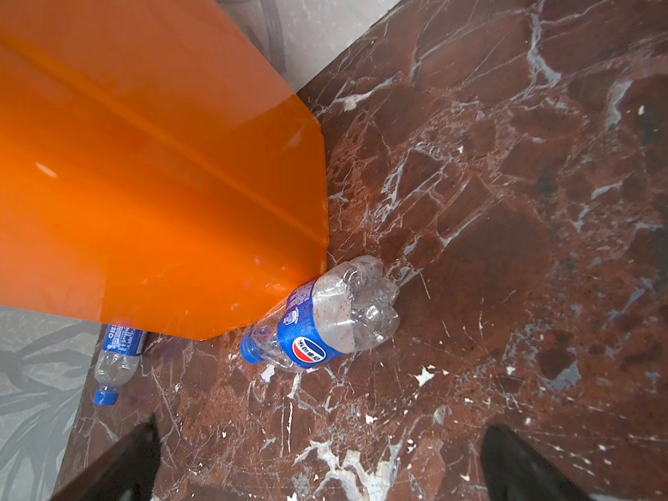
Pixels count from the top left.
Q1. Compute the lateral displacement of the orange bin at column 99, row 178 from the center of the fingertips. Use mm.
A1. Probably 113 mm left.

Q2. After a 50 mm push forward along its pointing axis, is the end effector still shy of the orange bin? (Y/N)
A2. Y

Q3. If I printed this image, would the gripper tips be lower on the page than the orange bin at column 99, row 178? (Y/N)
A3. Y.

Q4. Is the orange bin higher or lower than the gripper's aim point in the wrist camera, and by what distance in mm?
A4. Roughly 42 mm up.

